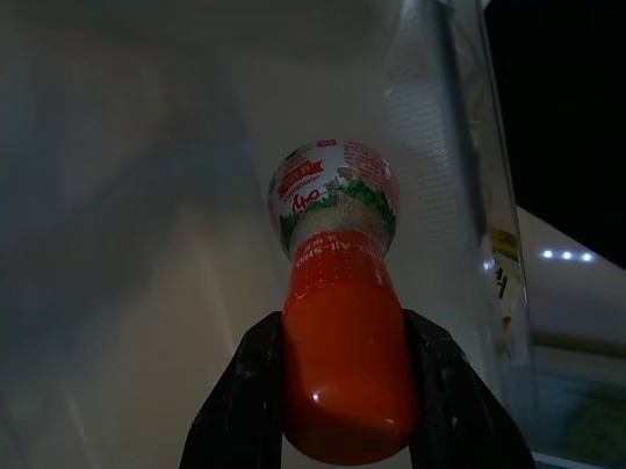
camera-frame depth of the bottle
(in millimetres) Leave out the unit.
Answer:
80
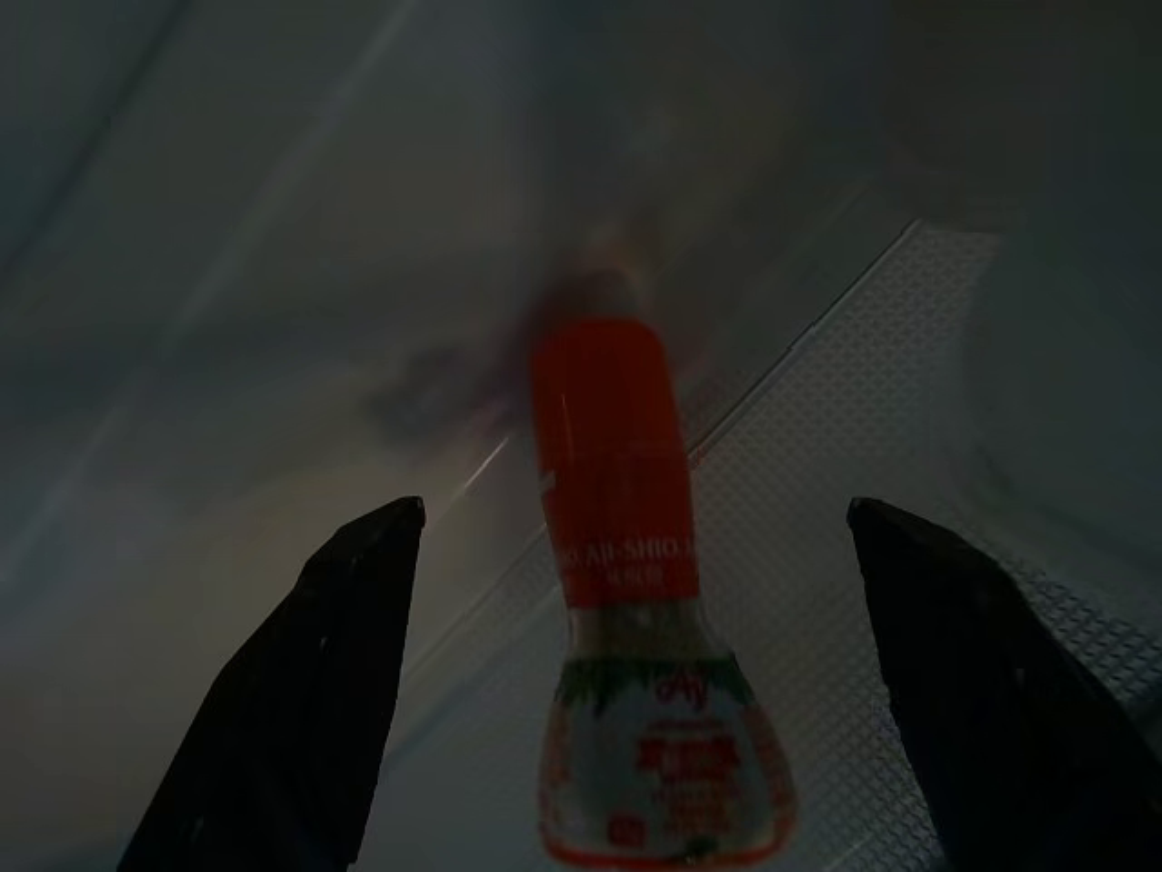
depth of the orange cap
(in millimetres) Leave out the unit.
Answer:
134
